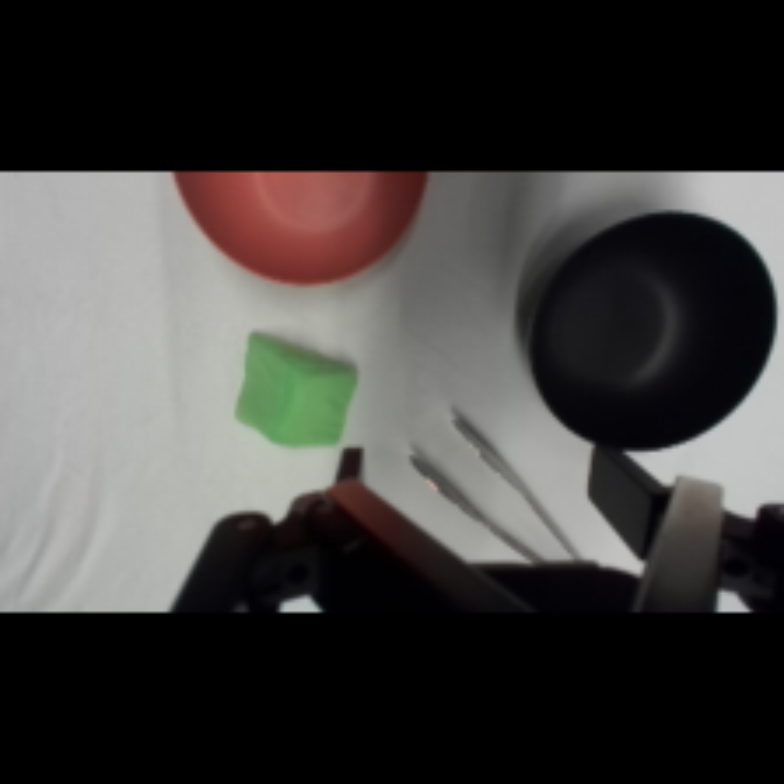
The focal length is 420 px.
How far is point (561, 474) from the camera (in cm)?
41.1
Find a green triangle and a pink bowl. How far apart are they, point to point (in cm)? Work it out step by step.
Green triangle: pixel (295, 390), depth ~ 33.6 cm
Pink bowl: pixel (302, 218), depth ~ 33.9 cm
Gap across the image ~ 13.8 cm
Depth gap = 33.9 - 33.6 = 0.3 cm
Total distance = sqrt(gap across the image**2 + depth gap**2) = sqrt(13.8**2 + 0.3**2) = 13.8 cm
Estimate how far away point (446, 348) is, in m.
0.379
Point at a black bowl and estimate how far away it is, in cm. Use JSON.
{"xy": [652, 330], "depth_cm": 36.6}
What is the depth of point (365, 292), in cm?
36.5
